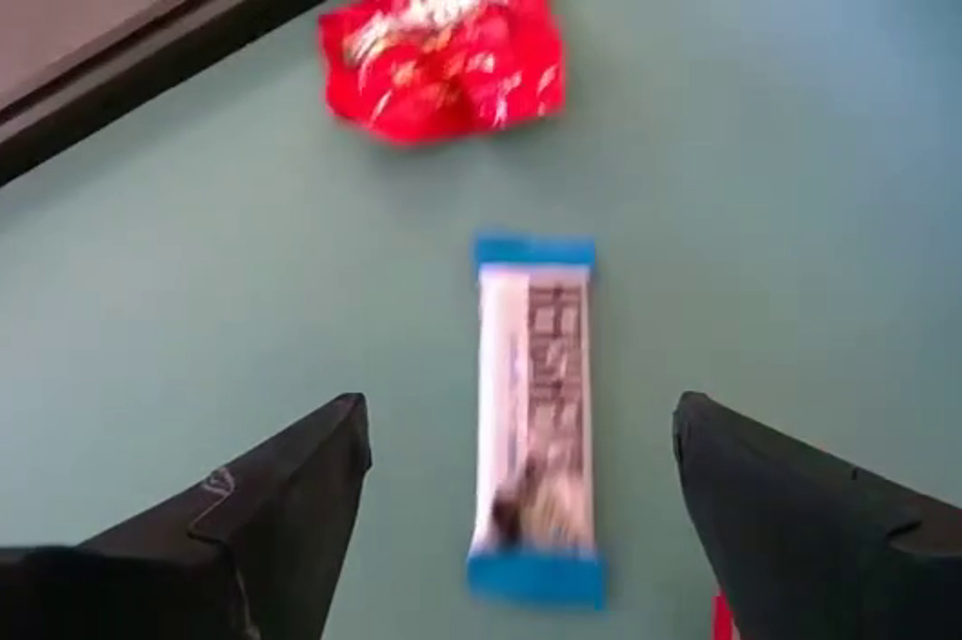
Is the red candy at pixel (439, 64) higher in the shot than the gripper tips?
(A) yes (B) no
(A)
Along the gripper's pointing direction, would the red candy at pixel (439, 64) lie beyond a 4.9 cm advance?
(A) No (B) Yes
(B)
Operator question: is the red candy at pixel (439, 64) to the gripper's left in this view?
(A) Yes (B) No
(A)
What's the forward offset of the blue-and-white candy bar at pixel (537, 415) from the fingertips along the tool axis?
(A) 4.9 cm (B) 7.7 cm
(A)
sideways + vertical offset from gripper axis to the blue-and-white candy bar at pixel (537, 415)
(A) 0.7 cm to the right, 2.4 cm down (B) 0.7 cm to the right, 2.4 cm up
(A)
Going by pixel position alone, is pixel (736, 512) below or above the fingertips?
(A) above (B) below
(B)
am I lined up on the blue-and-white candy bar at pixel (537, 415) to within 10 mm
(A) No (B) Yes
(A)
